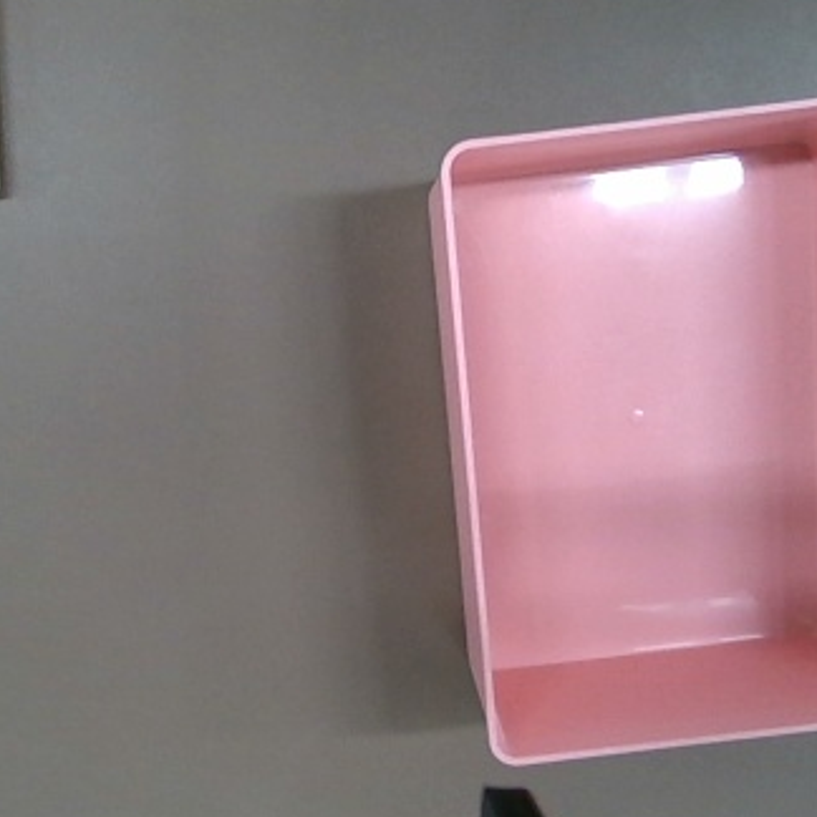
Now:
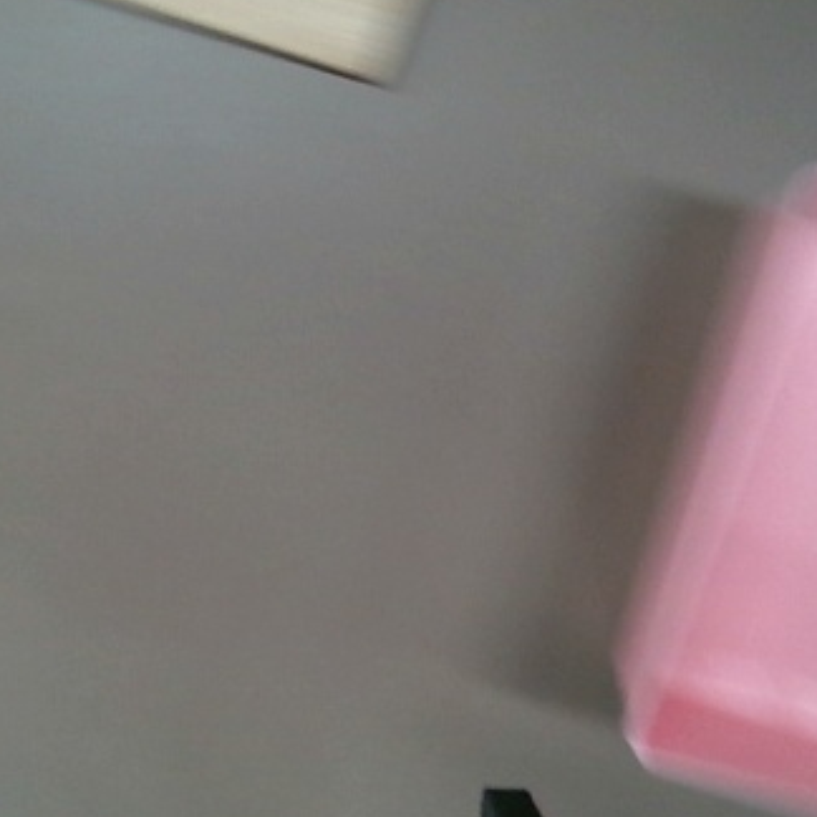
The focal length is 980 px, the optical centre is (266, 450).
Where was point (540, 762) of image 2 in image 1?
[435, 790]
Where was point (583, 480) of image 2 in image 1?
[356, 503]
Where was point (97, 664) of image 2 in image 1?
out of view
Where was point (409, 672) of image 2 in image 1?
[272, 756]
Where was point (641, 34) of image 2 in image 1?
[224, 55]
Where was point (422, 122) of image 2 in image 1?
[50, 218]
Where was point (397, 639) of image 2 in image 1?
[246, 730]
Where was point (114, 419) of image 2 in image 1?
out of view
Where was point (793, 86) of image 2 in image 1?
[387, 54]
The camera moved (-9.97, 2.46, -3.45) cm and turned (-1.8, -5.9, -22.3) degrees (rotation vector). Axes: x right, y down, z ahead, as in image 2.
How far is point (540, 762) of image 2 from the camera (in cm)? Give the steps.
Match in image 1: (435, 790)
Lens distortion: small
Corrected for the turn = (435, 790) rotated by (1.8, 5.9, 22.3) degrees = (398, 820)
Parallax in x = 398 - 540 = -142 px
Pixels from centre = 398 - 266 = 132 px
Depth = (focal length * move right - pixels from centre * move ahead) / parallax = (980 * (-9.97) - 132 * (-3.45)) / (-142) = (-9770.6 - (-455.4)) / (-142) = -9315.2 / (-142) = 65.6 cm
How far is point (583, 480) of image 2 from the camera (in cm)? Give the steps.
Match in image 1: (356, 503)
Lens distortion: small
Corrected for the turn = (356, 503) rotated by (1.8, 5.9, 22.3) degrees = (435, 524)
Parallax in x = 435 - 583 = -148 px
Pixels from centre = 435 - 266 = 169 px
Depth = (focal length * move right - pixels from centre * move ahead) / parallax = (980 * (-9.97) - 169 * (-3.45)) / (-148) = (-9770.6 - (-583.05)) / (-148) = -9187.55 / (-148) = 62.1 cm
